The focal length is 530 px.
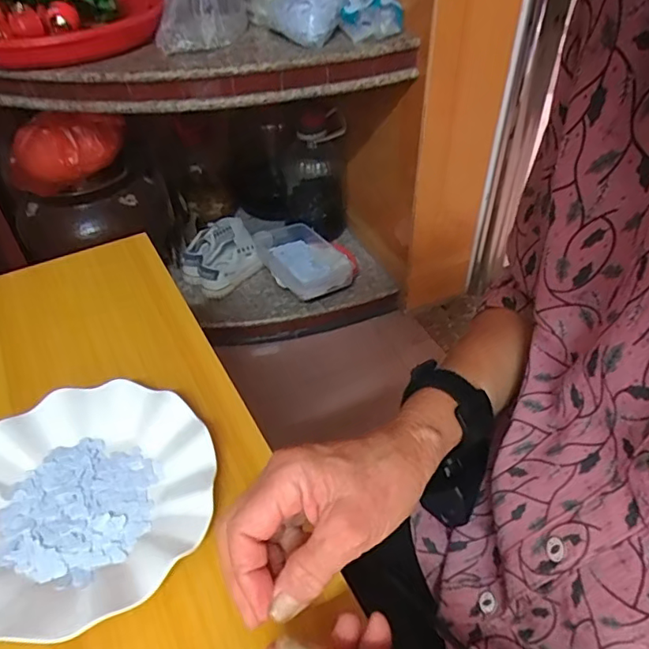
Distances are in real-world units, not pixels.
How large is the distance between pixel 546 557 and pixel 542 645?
0.057 m

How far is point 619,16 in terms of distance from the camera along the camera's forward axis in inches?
9.14

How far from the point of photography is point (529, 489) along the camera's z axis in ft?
1.050

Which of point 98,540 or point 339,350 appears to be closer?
point 98,540

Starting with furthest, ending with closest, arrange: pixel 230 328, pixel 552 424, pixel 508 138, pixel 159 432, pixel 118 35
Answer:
pixel 230 328 → pixel 508 138 → pixel 118 35 → pixel 159 432 → pixel 552 424

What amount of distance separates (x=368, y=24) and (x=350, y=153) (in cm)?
35.8

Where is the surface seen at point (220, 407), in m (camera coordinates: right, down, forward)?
(-0.088, 0.070, 0.452)

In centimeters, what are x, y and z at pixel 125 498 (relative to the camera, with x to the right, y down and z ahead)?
(-14.3, 12.5, 38.1)

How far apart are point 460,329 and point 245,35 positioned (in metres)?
0.759

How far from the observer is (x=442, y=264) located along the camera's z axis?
3.944 ft

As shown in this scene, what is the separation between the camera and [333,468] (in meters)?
0.283

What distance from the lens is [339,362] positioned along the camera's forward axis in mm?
1171

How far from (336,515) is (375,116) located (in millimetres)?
934

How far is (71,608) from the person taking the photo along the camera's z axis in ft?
1.056

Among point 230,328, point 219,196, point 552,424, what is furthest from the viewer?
point 219,196

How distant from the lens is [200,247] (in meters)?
1.279

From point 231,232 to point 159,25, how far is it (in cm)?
52.6

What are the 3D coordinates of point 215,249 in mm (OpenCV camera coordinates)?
(-258, -177, 1257)

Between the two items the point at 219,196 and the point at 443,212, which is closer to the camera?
the point at 443,212

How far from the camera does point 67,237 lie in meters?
1.123

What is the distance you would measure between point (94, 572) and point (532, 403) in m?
0.304

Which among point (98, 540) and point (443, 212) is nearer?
point (98, 540)

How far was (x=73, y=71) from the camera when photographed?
2.726ft
